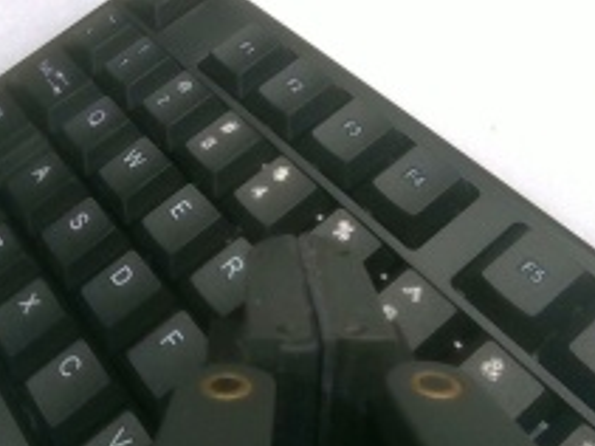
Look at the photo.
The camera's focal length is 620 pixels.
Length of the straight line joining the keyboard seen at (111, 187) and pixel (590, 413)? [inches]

About 4.1 in

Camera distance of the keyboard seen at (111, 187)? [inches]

About 5.4 in

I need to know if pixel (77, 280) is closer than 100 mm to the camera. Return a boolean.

False

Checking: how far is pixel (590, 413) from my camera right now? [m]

About 0.104 m

